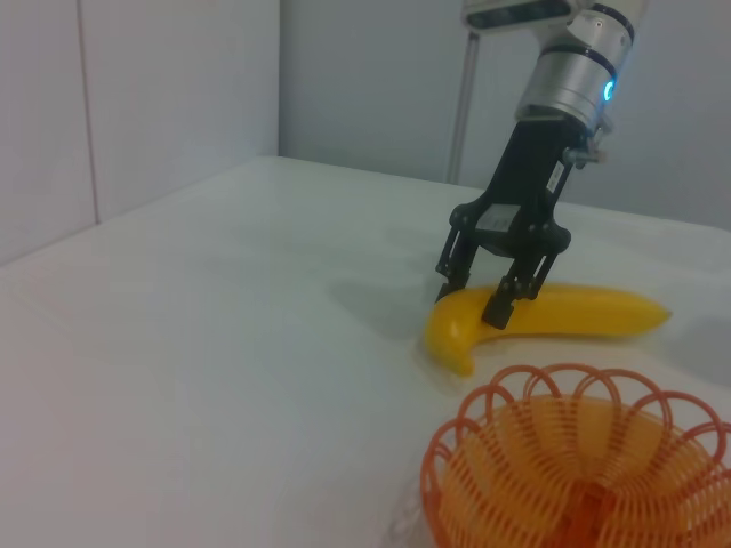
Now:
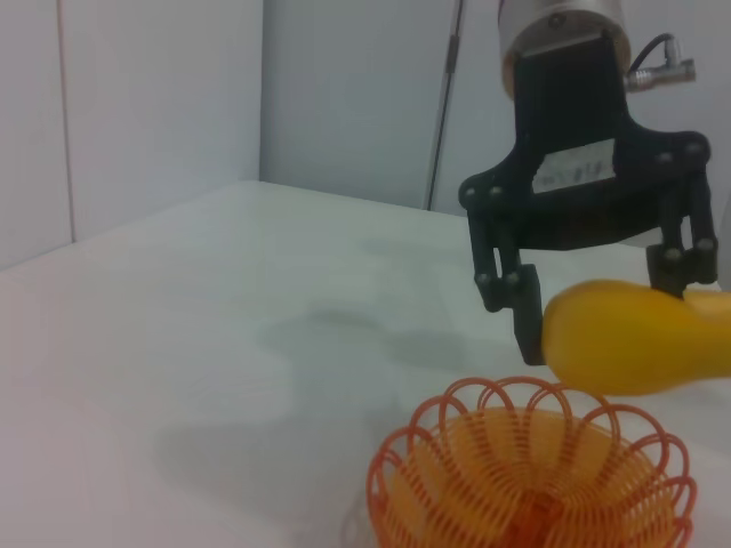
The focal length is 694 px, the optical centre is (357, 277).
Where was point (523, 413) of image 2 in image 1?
[570, 401]
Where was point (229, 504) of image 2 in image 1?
[273, 497]
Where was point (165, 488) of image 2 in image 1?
[207, 481]
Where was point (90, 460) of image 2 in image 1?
[131, 453]
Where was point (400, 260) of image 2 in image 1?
[427, 238]
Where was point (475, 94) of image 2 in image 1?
[500, 63]
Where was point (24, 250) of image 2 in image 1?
[48, 234]
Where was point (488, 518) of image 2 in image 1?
[540, 511]
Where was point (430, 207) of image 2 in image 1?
[452, 180]
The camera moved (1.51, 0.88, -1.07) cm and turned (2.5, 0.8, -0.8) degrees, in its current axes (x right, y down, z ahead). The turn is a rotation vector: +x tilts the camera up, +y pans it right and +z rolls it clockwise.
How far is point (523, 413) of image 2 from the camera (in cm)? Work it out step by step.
Match in image 1: (570, 401)
Lens distortion: small
With the camera's turn undone = (570, 401) rotated by (-2.5, -0.8, 0.8) degrees = (559, 435)
Parallax in x = 559 - 523 = 36 px
Pixels from centre = 559 - 357 = 202 px
Depth = (focal length * move right - pixels from centre * move ahead) / parallax = (694 * 1.51 - 202 * (-1.07)) / 36 = (1047.94 - (-216.14)) / 36 = 1264.08 / 36 = 35.1 cm
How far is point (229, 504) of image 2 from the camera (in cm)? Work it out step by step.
Match in image 1: (273, 497)
Lens distortion: small
With the camera's turn undone = (273, 497) rotated by (-2.5, -0.8, 0.8) degrees = (258, 530)
Parallax in x = 258 - 229 = 29 px
Pixels from centre = 258 - 357 = -99 px
Depth = (focal length * move right - pixels from centre * move ahead) / parallax = (694 * 1.51 - (-99) * (-1.07)) / 29 = (1047.94 - 105.93) / 29 = 942.01 / 29 = 32.5 cm
